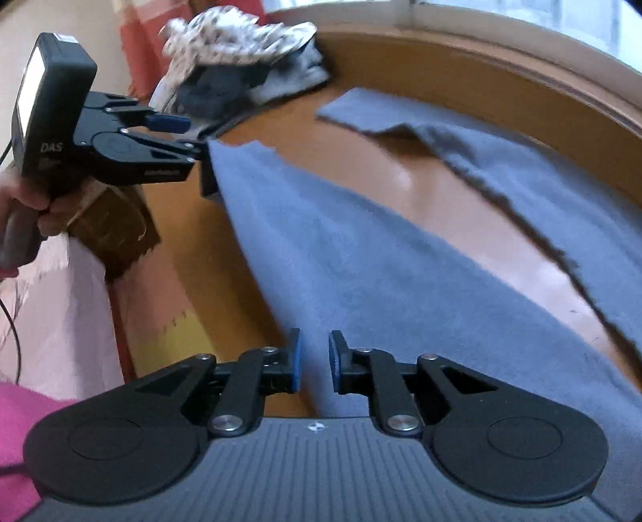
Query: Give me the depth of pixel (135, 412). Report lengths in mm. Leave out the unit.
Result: 55
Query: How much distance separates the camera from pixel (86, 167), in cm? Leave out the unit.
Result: 16.3
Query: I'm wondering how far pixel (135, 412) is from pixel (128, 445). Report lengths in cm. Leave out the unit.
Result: 1.2
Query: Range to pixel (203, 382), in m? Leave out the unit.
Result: 0.077
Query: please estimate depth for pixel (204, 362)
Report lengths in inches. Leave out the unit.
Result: 3.4
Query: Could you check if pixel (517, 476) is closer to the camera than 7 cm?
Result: Yes
